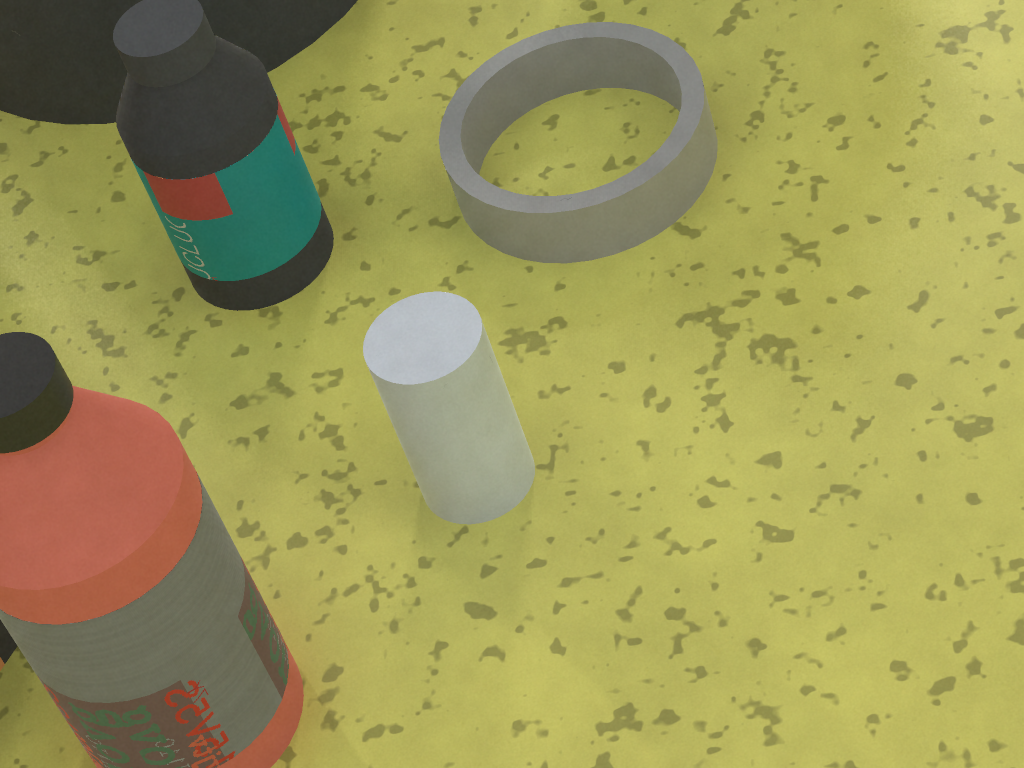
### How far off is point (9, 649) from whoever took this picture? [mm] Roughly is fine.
827 mm

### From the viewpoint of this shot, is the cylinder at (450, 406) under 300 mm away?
no

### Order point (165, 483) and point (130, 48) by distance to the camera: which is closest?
point (165, 483)

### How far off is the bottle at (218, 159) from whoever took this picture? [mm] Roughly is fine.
855 mm

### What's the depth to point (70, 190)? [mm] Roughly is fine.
969 mm

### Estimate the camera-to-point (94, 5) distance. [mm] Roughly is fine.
943 mm

